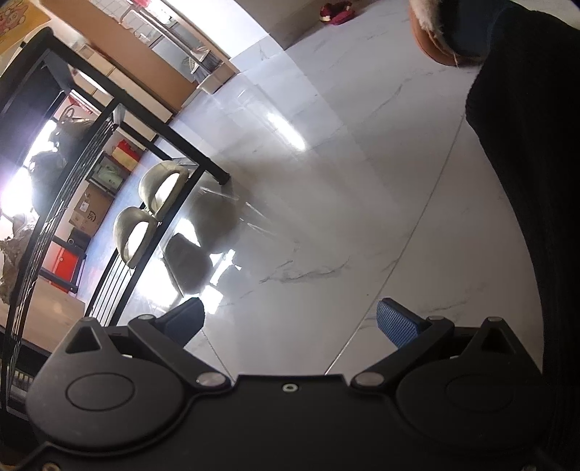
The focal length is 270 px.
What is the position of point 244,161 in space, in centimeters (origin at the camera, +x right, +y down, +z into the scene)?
(-8.6, -14.4, 48.0)

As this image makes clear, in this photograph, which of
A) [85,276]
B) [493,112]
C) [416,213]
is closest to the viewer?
[493,112]

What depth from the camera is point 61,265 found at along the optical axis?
6.672 ft

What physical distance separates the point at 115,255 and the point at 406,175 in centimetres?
74.1

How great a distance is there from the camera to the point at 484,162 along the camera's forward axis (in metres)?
0.179

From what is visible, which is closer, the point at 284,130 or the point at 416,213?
the point at 416,213

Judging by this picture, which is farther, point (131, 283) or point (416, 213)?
point (131, 283)

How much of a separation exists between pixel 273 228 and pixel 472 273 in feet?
0.727

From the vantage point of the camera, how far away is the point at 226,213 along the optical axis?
416mm

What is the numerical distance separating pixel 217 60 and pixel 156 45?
4.959 feet

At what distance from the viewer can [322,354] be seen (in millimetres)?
197

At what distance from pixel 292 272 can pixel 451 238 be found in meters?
0.150

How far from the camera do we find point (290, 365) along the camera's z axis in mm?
209

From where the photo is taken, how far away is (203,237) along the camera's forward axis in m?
0.430

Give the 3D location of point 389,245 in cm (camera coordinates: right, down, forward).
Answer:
(7.9, 0.5, 20.8)

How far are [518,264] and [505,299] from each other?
0.026m

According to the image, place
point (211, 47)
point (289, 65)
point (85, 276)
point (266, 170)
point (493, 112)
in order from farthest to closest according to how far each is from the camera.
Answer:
1. point (85, 276)
2. point (211, 47)
3. point (289, 65)
4. point (266, 170)
5. point (493, 112)

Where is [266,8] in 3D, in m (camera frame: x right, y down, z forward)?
(-0.091, -0.871, 0.745)

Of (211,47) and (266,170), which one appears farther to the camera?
(211,47)

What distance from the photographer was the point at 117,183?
2455 mm

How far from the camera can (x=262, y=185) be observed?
390 millimetres

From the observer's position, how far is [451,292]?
15.7 cm

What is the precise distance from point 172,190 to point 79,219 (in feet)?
8.585
